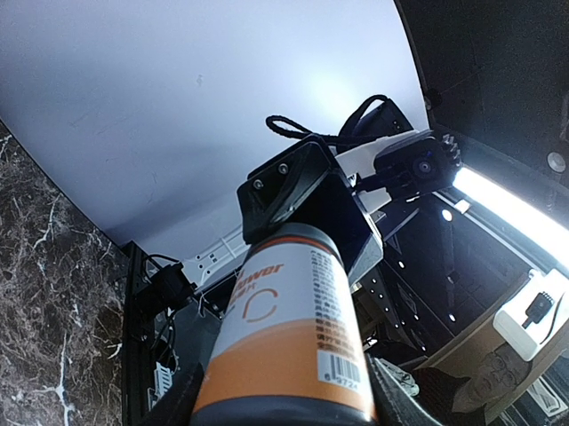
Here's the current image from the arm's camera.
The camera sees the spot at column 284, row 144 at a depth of 76cm.
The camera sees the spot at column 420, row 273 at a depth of 488cm.
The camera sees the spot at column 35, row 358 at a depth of 28cm.
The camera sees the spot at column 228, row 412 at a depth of 6cm.
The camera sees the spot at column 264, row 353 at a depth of 7cm.
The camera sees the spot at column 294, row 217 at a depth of 22cm.
